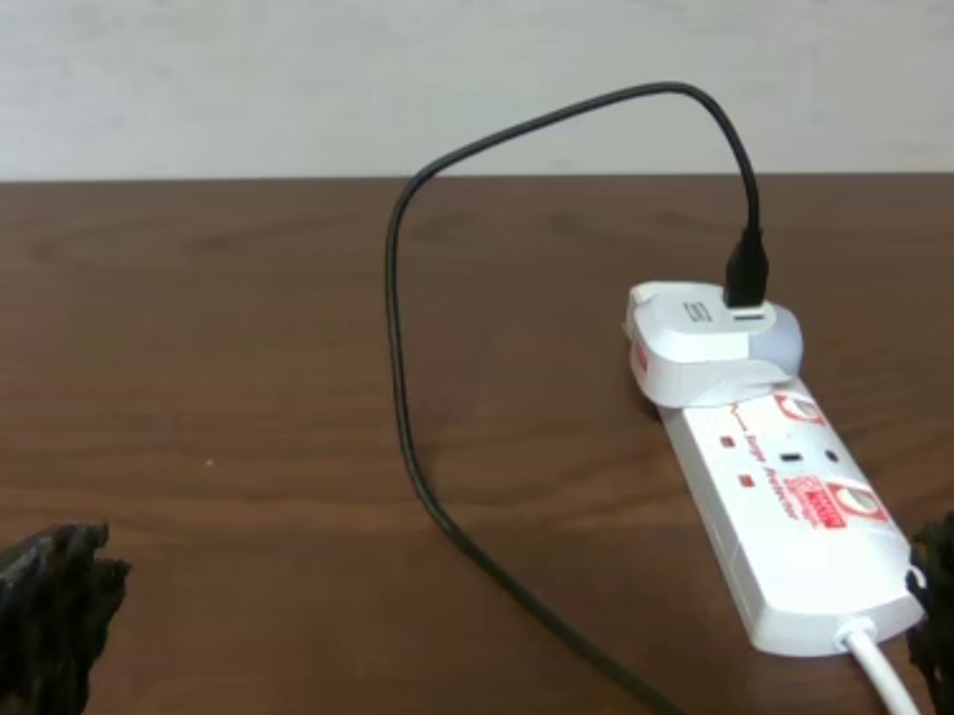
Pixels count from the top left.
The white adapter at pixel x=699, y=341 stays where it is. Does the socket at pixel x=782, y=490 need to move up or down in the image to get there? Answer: Up.
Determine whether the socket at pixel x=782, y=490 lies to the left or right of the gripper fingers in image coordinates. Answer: Right.
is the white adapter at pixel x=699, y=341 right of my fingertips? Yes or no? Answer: Yes.
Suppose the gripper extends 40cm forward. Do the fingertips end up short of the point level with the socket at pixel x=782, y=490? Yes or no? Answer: No.
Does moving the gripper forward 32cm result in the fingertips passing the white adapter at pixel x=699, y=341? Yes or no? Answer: Yes.
